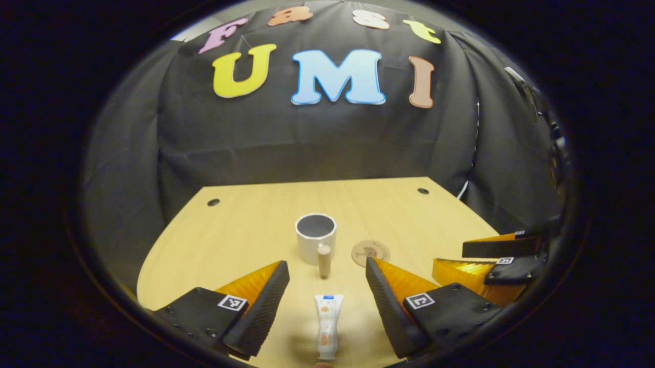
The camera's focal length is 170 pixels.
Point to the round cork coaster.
(370,252)
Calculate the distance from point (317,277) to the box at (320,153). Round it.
I don't see the box anywhere in the frame.
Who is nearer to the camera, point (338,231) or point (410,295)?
Point (410,295) sits closer.
